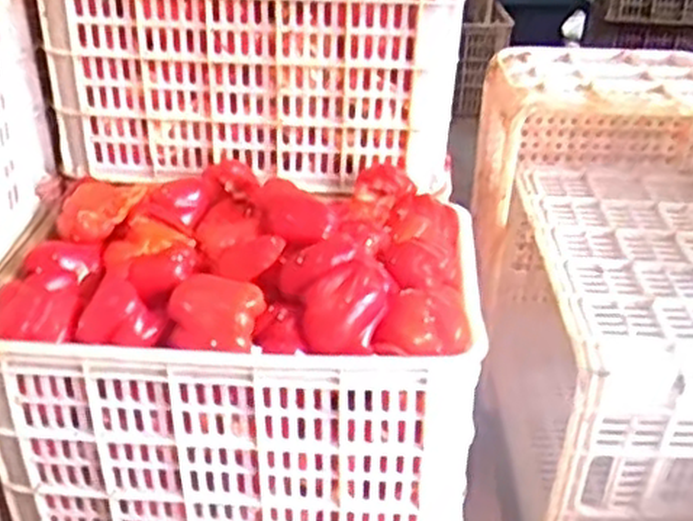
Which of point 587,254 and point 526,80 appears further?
point 526,80

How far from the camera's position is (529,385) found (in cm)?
130.2

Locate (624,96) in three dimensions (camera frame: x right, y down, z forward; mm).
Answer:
(384, -227, 1156)

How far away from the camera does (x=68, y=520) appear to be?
89.5cm

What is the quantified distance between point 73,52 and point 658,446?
81.2 cm

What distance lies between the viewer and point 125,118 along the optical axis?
1.03m

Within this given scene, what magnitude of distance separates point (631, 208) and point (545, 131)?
257mm

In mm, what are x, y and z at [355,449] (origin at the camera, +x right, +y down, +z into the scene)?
(9, 186, 815)

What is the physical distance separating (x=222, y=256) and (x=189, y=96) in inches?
9.79

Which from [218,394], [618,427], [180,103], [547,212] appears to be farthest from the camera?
[547,212]

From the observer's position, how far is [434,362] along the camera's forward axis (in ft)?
2.52

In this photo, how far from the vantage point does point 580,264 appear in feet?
3.40

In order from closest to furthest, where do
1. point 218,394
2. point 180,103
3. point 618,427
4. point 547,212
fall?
point 218,394 → point 618,427 → point 180,103 → point 547,212

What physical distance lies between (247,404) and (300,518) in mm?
161

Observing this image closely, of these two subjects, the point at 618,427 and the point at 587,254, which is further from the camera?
the point at 587,254

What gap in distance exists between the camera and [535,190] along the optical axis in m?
1.20

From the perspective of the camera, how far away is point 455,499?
87.7 cm

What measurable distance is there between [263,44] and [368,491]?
1.678ft

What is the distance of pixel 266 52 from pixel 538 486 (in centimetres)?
70.1

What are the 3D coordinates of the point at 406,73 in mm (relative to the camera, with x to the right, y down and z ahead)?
(71, -222, 987)

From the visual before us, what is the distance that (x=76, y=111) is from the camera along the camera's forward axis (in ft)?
3.36

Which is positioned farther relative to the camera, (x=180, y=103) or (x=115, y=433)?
(x=180, y=103)

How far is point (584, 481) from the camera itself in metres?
0.94
